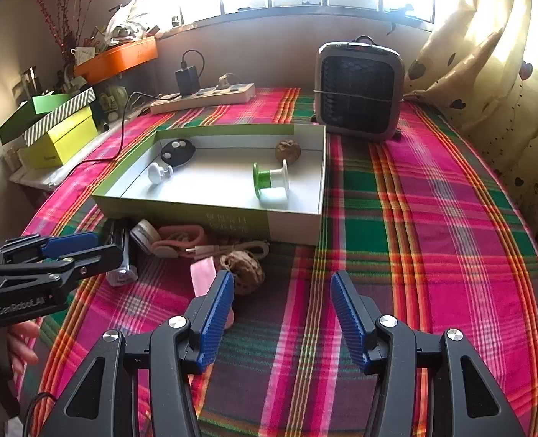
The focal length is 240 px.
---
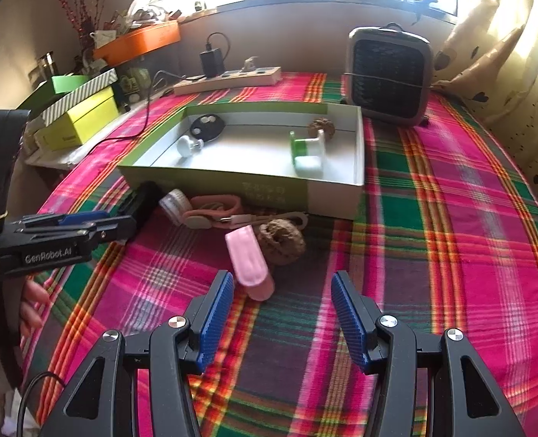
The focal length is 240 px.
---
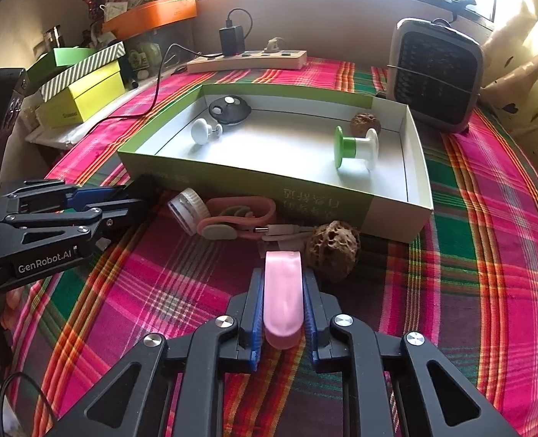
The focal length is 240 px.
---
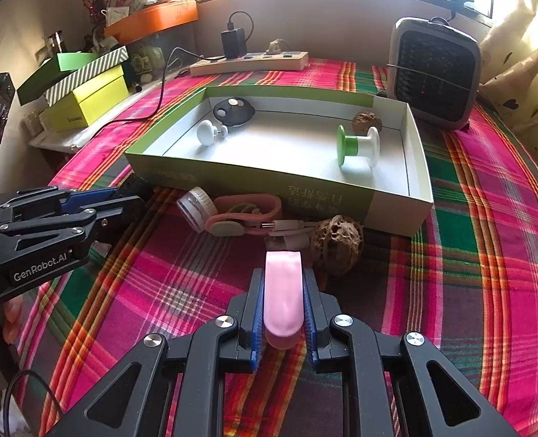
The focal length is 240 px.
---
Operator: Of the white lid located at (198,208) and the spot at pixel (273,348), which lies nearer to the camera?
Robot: The spot at pixel (273,348).
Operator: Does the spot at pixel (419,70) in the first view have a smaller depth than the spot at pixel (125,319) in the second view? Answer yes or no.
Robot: No.
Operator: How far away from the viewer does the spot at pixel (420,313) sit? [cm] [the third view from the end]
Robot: 11.6 centimeters.
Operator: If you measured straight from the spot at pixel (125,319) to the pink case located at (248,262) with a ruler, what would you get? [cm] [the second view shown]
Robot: 10.5 centimeters.
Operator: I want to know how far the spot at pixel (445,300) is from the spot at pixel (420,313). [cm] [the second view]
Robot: 2.2 centimeters.
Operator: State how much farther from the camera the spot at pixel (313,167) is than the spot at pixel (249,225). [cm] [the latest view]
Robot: 4.4 centimeters.
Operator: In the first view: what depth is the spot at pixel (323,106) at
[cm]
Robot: 28.0 centimeters.
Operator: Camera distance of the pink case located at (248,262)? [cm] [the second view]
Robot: 13.4 centimeters.
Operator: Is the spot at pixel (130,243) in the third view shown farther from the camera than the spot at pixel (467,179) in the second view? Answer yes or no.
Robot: No.
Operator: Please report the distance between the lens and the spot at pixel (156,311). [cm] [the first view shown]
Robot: 15.1 centimeters.
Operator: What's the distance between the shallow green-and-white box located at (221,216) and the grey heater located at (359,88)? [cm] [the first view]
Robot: 22.2 centimeters.
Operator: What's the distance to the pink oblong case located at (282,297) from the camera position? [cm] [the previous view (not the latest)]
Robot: 9.9 centimeters.
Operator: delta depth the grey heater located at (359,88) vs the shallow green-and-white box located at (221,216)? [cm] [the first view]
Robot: 6.3 centimeters.
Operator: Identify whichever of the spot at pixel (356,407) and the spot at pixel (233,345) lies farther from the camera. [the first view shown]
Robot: The spot at pixel (233,345).
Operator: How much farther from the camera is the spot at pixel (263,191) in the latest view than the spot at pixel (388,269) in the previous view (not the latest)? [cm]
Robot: 2.6 centimeters.
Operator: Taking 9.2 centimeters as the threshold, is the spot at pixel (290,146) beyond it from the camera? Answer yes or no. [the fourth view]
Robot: Yes.
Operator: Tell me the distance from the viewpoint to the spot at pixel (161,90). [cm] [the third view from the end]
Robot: 57.3 centimeters.
